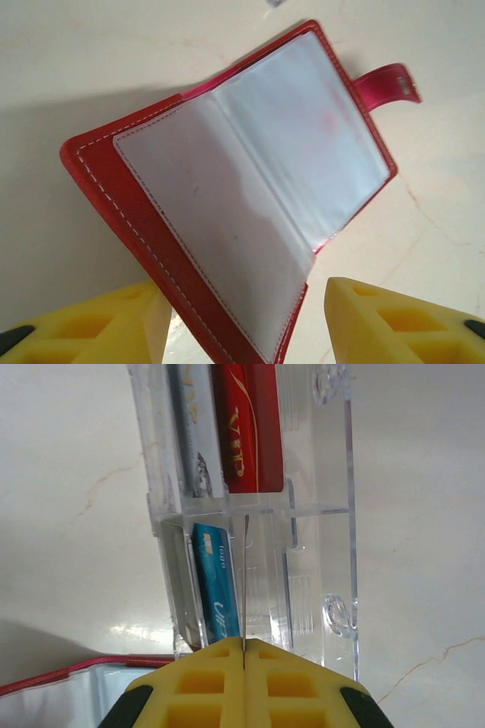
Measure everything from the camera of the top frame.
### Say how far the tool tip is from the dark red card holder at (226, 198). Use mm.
37

